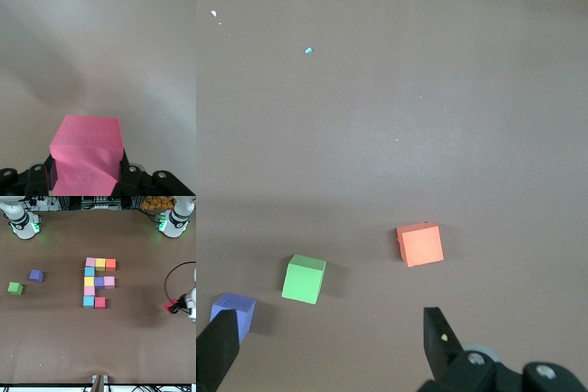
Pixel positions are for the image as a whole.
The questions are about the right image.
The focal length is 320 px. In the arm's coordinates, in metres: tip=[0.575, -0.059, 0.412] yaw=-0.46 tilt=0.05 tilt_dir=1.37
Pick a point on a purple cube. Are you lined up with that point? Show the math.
Purple cube: pixel (244, 305)
Spot straight below the gripper: (346, 214)
Error right in the picture ≈ -0.182 m
Error up in the picture ≈ -0.156 m
Picture right, in the arm's axes = (cos(yaw), sin(yaw)) = (cos(-0.46), sin(-0.46)) = (0.896, -0.444)
Picture up, in the arm's axes = (-sin(yaw), cos(yaw)) = (0.444, 0.896)
Move = error right × picture right + error up × picture up = -0.182 × (0.896, -0.444) + (-0.156) × (0.444, 0.896) = (-0.232, -0.059) m
New position = tip + move = (0.575, -0.059) + (-0.232, -0.059) = (0.343, -0.118) m
Distance to move = √((-0.232)² + (-0.059)²) = 0.239 m
Lined up (within 0.02 m)? 0.239 ≥ 0.02, so no
